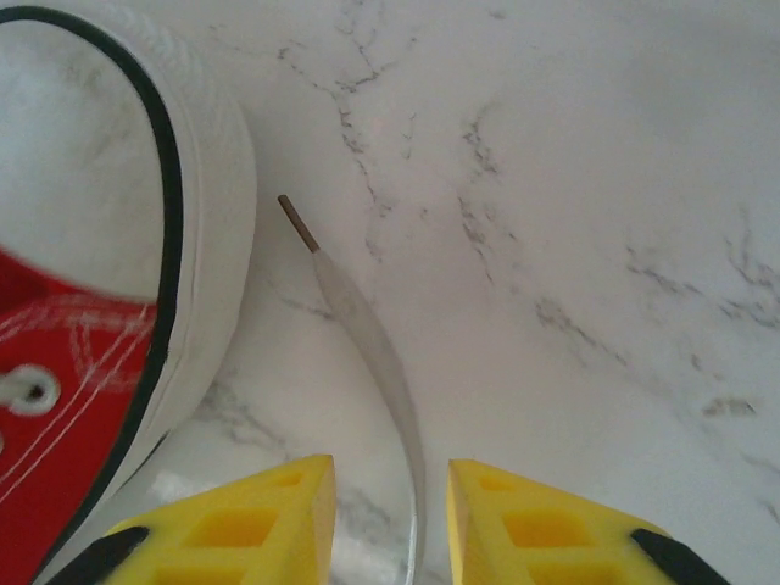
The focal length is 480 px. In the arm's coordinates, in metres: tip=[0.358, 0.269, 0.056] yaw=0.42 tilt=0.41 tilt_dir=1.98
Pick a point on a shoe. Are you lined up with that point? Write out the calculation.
Shoe: pixel (128, 185)
Going straight down, the gripper lands at: (392, 420)
Offset right in the image ≈ -0.050 m
Offset up in the image ≈ 0.056 m
Image right, in the arm's axes = (cos(yaw), sin(yaw)) = (cos(0.42), sin(0.42)) = (0.913, 0.408)
Image up, in the arm's axes = (-sin(yaw), cos(yaw)) = (-0.408, 0.913)
Move = offset right × image right + offset up × image up = -0.050 × (0.913, 0.408) + 0.056 × (-0.408, 0.913) = (-0.068, 0.031) m
Target = tip + move = (0.358, 0.269) + (-0.068, 0.031) = (0.290, 0.300) m
Length of the move = √((-0.068)² + 0.031²) = 0.075 m
Lined up (within 0.02 m)? 0.075 ≥ 0.02, so no
